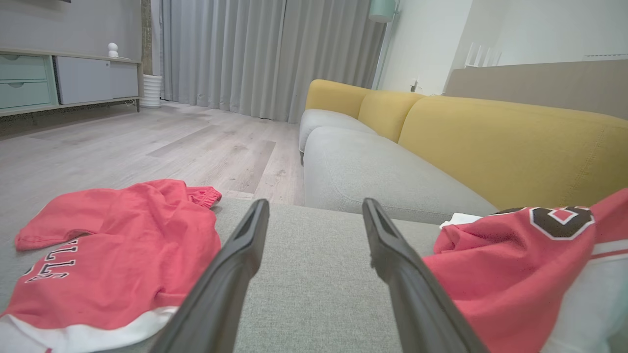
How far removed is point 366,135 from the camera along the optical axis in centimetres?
137.9

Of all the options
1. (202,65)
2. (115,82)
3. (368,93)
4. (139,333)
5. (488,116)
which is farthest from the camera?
(202,65)

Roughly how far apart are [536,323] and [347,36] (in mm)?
3780

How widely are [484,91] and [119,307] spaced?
1766 mm

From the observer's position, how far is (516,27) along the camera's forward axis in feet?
4.852

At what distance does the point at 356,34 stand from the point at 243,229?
12.694 feet

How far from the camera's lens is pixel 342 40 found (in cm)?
327.7

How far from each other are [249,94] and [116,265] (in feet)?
11.813

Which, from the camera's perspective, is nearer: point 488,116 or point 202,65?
point 488,116

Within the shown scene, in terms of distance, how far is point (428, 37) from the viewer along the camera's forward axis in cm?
207.0

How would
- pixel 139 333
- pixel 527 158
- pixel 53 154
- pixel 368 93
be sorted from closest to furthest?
1. pixel 139 333
2. pixel 527 158
3. pixel 53 154
4. pixel 368 93

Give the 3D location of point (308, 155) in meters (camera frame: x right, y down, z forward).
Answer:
(-0.028, -0.170, 1.276)

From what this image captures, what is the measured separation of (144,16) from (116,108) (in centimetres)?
104.6

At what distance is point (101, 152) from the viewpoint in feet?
4.462

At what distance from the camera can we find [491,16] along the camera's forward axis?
5.133 ft

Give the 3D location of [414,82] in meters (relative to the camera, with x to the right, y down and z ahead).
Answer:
(0.938, -0.976, 2.217)

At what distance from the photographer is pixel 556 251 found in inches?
8.11

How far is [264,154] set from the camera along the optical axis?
6.249ft

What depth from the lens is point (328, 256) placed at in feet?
0.983

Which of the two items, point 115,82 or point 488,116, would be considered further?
point 115,82

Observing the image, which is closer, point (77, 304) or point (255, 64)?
point (77, 304)

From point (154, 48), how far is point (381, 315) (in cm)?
376.3

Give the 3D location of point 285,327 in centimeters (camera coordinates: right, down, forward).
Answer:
(-2.4, 12.1, 20.5)
